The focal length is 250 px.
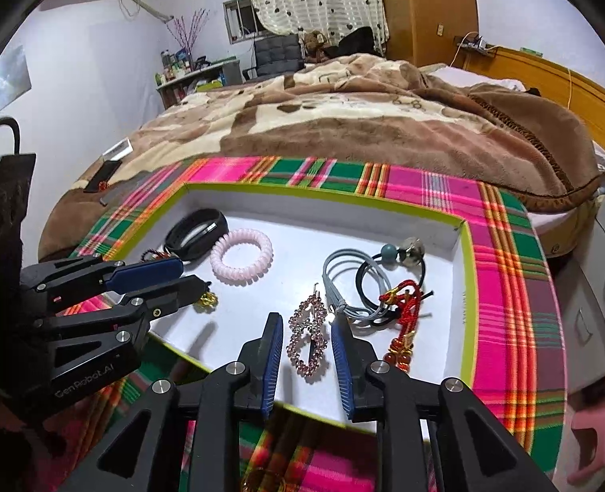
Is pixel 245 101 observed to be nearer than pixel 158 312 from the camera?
No

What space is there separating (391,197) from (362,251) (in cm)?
8.4

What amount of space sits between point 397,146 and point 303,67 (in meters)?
1.954

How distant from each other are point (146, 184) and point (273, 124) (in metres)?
0.381

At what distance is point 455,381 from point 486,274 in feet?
0.449

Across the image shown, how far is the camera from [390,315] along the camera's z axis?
0.142 m

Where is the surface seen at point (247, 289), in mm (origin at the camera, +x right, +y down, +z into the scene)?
(-41, 32, 178)

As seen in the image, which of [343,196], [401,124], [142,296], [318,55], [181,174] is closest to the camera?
[142,296]

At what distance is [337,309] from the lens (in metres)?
0.143

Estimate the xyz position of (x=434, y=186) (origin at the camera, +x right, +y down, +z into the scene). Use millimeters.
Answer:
(147, -68, 242)

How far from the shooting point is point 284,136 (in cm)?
53.5

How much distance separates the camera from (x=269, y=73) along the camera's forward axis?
6.175ft

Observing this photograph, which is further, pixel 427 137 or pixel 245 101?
pixel 245 101

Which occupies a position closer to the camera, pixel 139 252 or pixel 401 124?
pixel 139 252

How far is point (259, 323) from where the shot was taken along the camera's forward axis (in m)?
0.157

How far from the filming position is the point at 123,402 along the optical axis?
0.119m

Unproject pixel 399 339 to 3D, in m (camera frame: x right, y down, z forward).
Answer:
(0.056, 0.054, 0.127)

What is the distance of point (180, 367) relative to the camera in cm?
13.9

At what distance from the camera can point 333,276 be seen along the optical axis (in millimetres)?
176

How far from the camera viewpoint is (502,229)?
0.609 feet

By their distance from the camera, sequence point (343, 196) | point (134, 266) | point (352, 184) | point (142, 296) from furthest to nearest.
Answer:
point (352, 184) > point (343, 196) > point (134, 266) > point (142, 296)

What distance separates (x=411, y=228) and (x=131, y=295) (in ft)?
0.641

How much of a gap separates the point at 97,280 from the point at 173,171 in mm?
298
